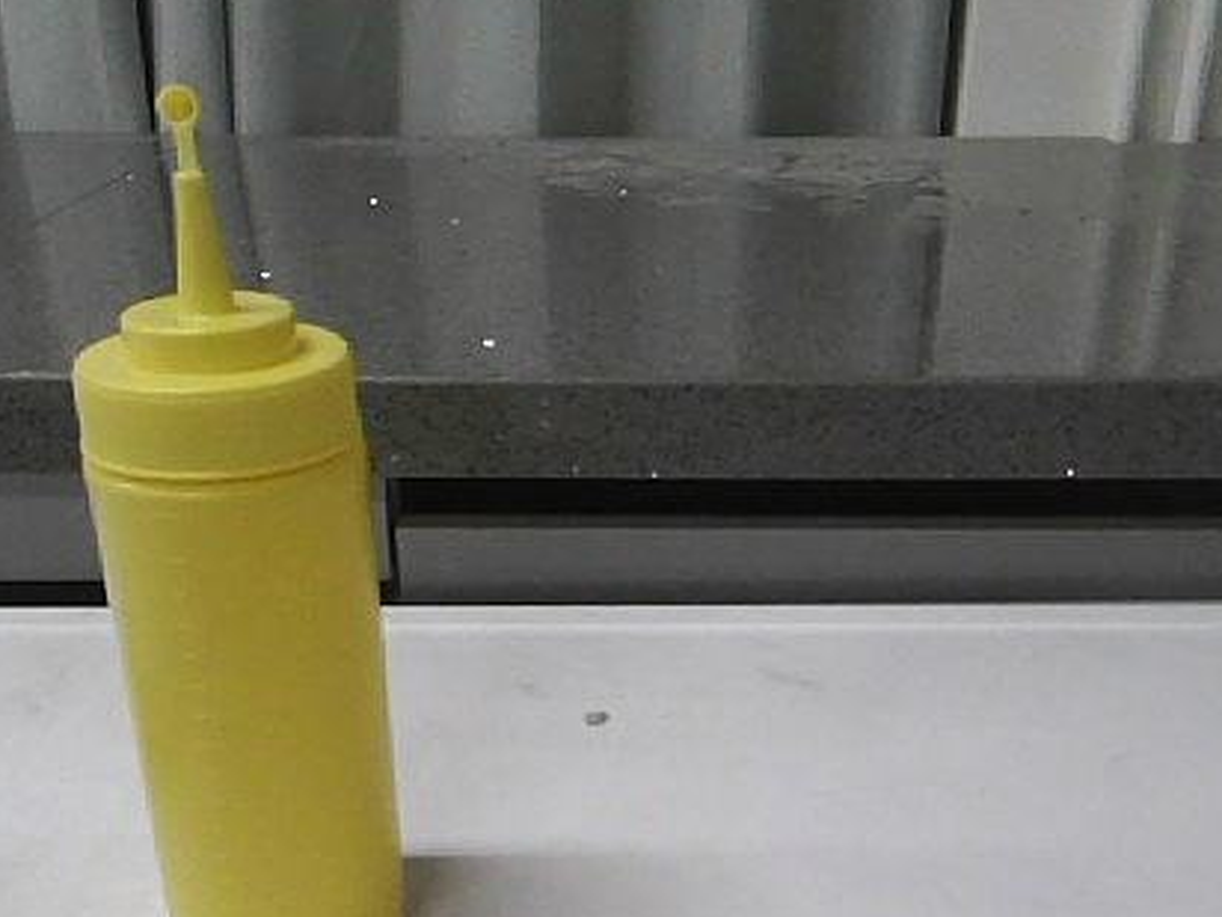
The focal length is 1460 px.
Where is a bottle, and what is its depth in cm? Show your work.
Pixel: (223, 437)
Endpoints: (103, 560), (370, 519)
Size in pixels = sqrt((370 - 103)^2 + (560 - 519)^2) = 270 px
True size: about 6.0 cm
Depth = focal length * true size / size in pixels = 1460 * 6.0 / 270 = 32.4 cm
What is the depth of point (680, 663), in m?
0.548
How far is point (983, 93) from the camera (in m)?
1.076
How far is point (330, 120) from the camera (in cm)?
112.2
